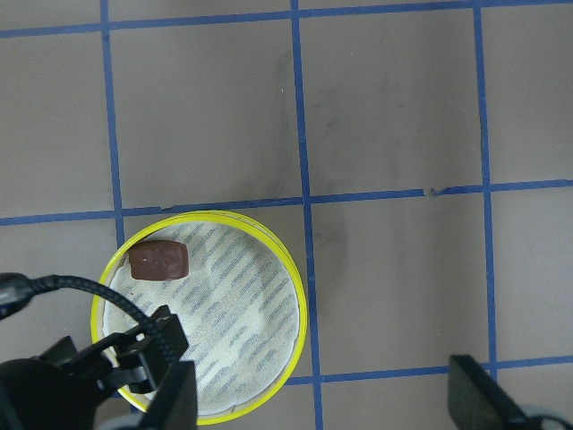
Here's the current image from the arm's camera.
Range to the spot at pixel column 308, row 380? The depth is 55cm.
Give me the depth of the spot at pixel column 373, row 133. It's roughly 54cm from the lens.
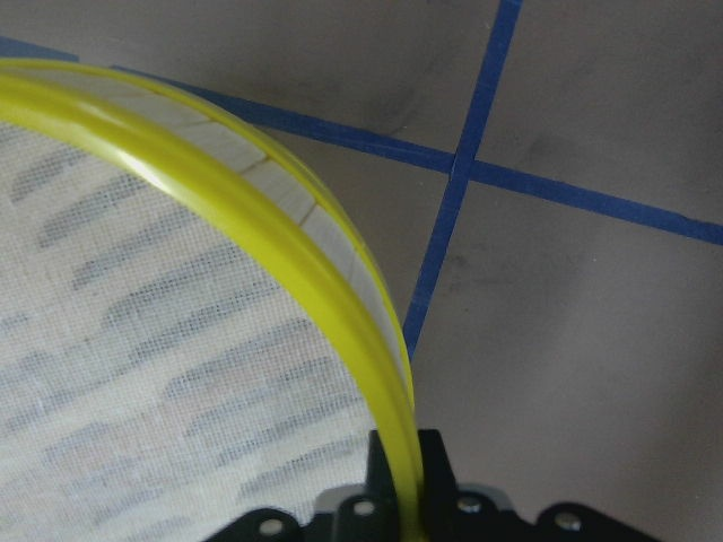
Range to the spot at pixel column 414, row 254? The depth is 27cm.
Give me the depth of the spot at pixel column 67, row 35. It's roughly 24cm from the lens.
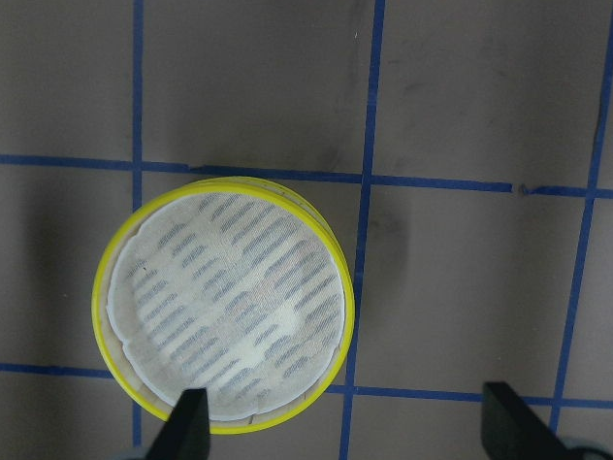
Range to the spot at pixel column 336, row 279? The depth is 40cm.
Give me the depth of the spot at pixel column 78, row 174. It's roughly 48cm from the lens.
